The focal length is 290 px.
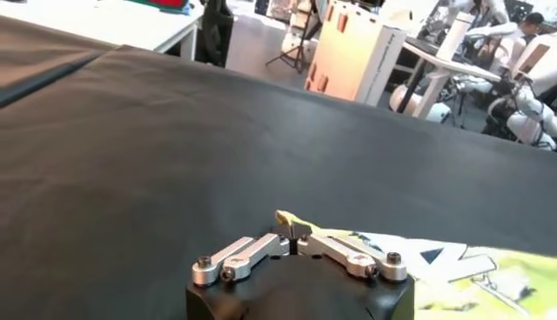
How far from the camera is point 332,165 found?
0.34m

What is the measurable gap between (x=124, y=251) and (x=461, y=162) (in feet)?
1.54

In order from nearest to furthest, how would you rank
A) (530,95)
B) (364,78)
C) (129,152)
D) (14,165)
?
(14,165) < (129,152) < (364,78) < (530,95)

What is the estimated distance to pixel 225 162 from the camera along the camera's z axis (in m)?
0.29

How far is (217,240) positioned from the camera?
21.6 cm

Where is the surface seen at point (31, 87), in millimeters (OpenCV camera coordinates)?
(-269, -80, 308)

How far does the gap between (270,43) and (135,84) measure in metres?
4.16

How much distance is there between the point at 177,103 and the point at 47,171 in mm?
168

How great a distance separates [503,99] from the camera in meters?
1.89

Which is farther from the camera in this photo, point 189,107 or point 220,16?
point 220,16

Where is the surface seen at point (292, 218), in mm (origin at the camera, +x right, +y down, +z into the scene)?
(12, 50, 247)

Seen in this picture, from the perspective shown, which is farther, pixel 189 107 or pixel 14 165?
pixel 189 107

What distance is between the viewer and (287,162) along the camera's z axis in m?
0.32

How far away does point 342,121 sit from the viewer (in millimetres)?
451

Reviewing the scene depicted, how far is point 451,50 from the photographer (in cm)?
126.3

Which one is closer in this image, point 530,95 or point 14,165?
point 14,165

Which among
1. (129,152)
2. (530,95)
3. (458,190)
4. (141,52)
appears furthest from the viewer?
(530,95)

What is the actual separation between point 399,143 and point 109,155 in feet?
1.26

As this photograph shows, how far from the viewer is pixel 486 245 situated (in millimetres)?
294

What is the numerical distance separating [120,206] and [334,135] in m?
0.28

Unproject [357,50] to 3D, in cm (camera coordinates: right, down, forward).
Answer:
(33.3, -47.0, 120.9)

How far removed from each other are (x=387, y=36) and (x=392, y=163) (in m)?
0.86

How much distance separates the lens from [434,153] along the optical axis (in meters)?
0.44
